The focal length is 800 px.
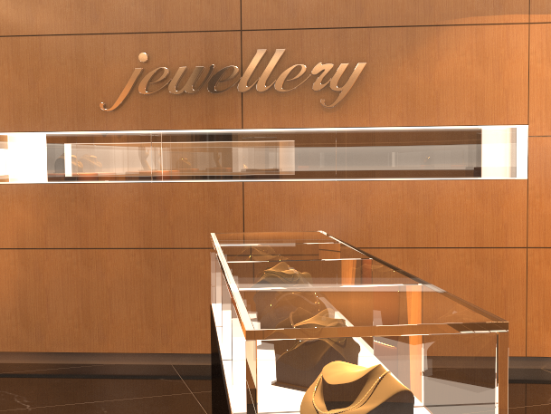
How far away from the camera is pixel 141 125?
6214mm

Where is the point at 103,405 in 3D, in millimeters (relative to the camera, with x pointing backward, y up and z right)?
(-5296, -1313, -1139)

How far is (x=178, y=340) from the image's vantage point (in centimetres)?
629

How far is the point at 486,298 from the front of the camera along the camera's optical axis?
20.0 ft

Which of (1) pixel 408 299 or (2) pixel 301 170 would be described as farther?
(2) pixel 301 170

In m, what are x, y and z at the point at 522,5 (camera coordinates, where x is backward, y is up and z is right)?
(-5.95, 1.48, 1.82)

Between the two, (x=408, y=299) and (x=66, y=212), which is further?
(x=66, y=212)

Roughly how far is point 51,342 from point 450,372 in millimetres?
5094

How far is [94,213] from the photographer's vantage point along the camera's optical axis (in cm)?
628

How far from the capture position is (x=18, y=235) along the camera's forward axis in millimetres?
6337

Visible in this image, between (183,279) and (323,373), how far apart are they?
4555 mm

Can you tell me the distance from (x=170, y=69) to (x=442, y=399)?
4.76 meters

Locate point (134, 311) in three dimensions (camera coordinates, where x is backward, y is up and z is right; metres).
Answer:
(-6.30, -0.82, -1.11)

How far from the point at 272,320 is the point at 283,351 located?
11 centimetres

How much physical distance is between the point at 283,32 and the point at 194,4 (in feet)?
2.36

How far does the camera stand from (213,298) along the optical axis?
384cm

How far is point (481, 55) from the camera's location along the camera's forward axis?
6.00 meters

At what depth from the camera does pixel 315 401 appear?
5.85 feet

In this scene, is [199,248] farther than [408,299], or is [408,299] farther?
[199,248]

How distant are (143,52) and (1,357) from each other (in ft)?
8.87

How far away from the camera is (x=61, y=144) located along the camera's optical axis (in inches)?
247
